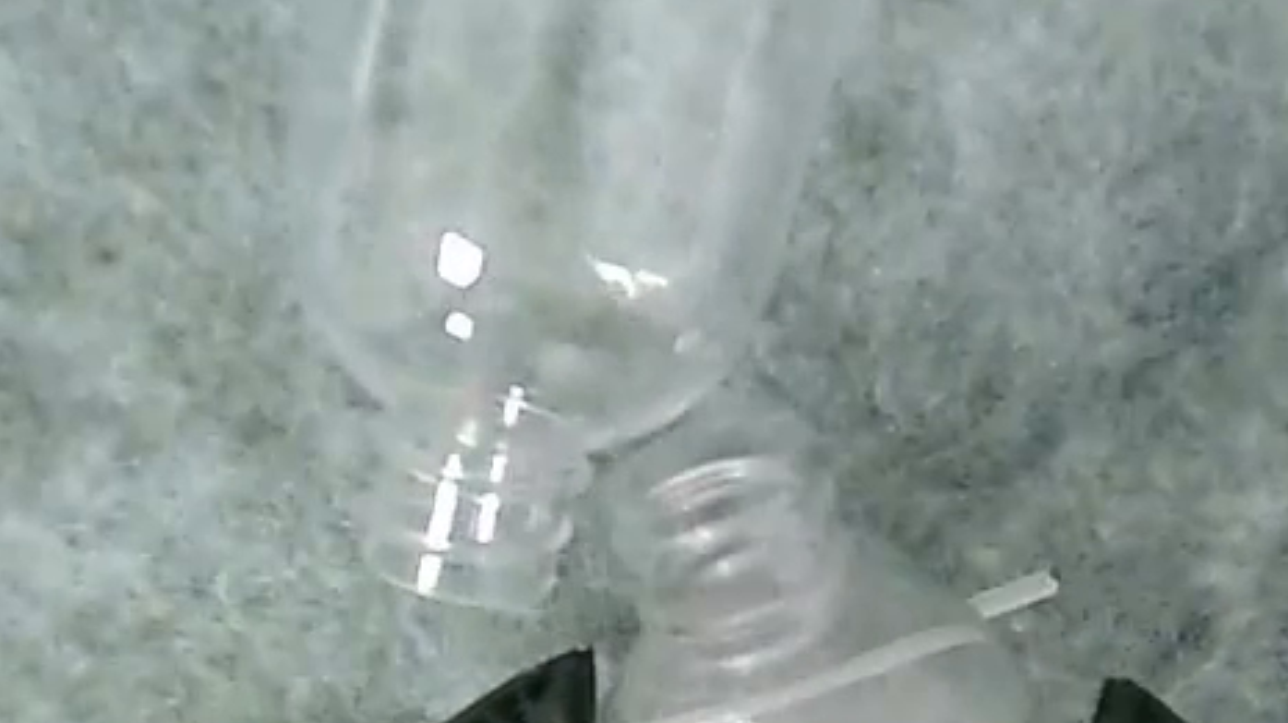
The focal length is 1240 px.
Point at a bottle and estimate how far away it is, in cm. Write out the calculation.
Pixel: (580, 34)
Edge pixels: (297, 129), (780, 243)
Span in the image = sqrt((780 - 297)^2 + (243 - 129)^2) = 496 px
True span: about 5.0 cm
Depth = focal length * true span / span in the image = 1240 * 5.0 / 496 = 12.5 cm
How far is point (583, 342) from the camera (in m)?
0.132
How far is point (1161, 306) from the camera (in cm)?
13.3
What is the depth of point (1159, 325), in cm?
13.3
